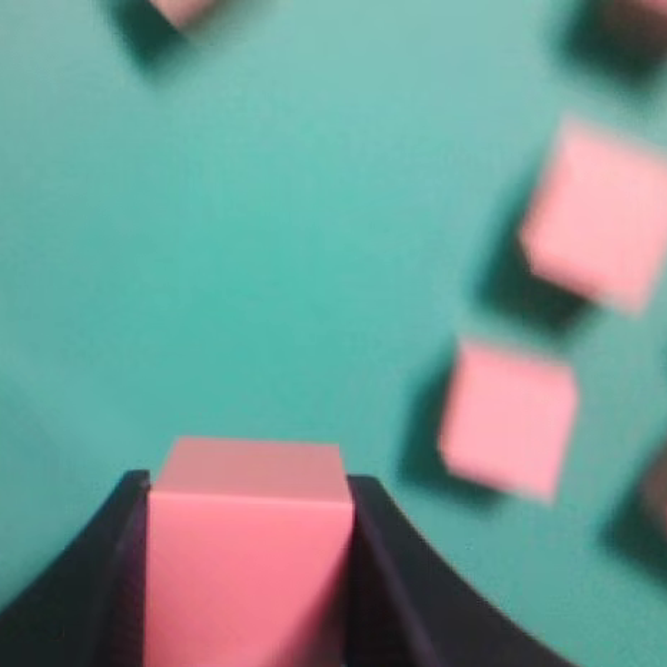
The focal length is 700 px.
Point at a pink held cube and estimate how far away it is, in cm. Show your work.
Location: (245, 567)
Edge pixels: (146, 558), (341, 567)
Apparent span = sqrt((341 - 146)^2 + (567 - 558)^2) = 195 px
Real span ≈ 2.8 cm
Distance from the camera = focal length * real span / apparent span = 700 * 2.8 / 195 = 10.1 cm
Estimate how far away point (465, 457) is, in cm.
19.2
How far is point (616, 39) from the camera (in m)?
0.191
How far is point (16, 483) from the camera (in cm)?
26.3
